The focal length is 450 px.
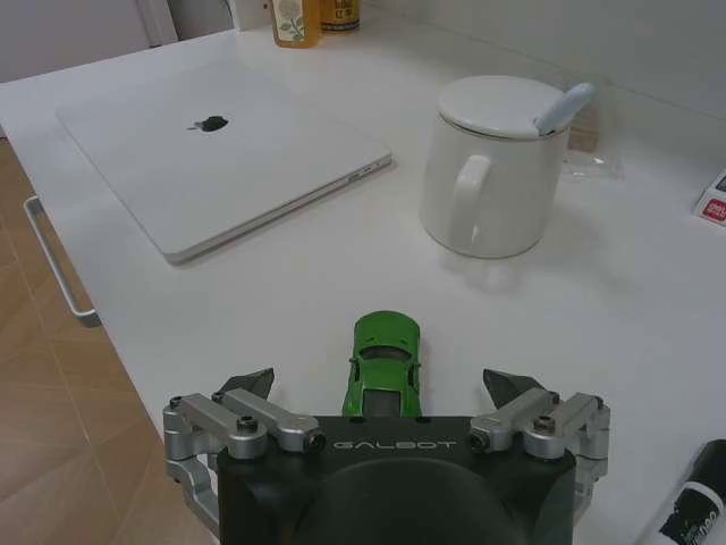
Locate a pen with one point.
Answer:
(694, 502)

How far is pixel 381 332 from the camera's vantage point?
0.246 meters

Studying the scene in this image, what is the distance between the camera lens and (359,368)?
0.755ft
